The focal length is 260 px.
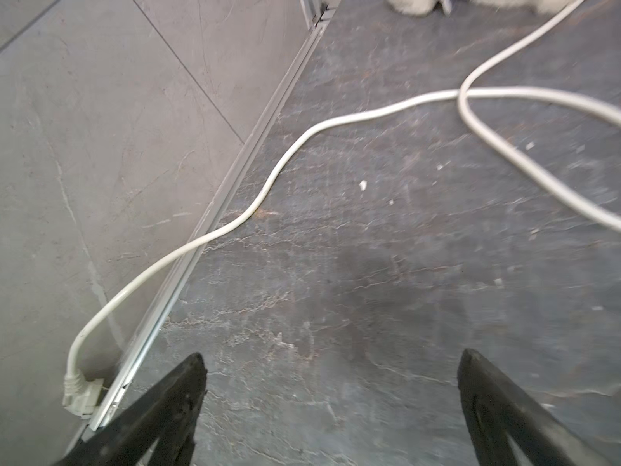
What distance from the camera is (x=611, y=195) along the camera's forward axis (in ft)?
0.55

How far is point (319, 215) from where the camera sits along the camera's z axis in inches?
10.03

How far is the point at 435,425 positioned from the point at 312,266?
136 millimetres

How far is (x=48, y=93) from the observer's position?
236 mm

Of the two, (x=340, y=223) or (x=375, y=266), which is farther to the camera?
(x=340, y=223)

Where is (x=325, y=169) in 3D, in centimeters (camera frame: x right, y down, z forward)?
(1.7, -6.4, 27.7)

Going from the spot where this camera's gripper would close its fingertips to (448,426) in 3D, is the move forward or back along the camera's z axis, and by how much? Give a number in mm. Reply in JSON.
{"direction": "forward", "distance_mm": 60}

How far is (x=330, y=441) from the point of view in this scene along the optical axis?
17.8 cm

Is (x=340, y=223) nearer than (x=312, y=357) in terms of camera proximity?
No

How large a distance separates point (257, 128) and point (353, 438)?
39.8 cm

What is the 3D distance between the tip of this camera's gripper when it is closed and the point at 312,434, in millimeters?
119

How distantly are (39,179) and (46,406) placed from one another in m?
0.21

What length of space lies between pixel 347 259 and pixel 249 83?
0.33 meters

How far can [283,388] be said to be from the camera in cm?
20.3

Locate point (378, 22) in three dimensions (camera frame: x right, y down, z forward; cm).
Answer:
(9.8, -28.2, 35.5)

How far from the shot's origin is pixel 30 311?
10.35 inches

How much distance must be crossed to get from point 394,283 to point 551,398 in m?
0.11

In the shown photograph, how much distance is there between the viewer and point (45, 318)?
0.897 feet

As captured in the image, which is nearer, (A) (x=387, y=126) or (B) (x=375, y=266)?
(B) (x=375, y=266)

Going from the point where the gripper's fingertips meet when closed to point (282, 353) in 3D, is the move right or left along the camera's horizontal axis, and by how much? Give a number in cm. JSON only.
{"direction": "left", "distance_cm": 3.0}

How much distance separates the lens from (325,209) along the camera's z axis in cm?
25.6

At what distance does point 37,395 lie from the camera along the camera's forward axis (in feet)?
0.93

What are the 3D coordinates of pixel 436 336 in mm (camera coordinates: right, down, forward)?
(89, 67, 177)

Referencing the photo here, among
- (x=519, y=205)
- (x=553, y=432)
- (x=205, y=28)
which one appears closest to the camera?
(x=553, y=432)

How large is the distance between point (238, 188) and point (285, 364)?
190 millimetres

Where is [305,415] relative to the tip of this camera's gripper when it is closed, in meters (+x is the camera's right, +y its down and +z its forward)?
(-0.011, 0.074, 0.093)

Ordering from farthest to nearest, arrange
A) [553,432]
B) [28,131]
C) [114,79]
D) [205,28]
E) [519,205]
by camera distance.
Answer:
[205,28], [114,79], [28,131], [519,205], [553,432]
